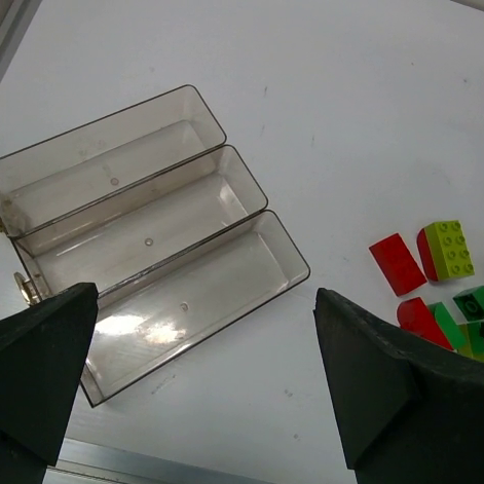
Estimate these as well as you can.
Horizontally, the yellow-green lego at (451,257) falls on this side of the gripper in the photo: right
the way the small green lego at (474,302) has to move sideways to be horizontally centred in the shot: left.
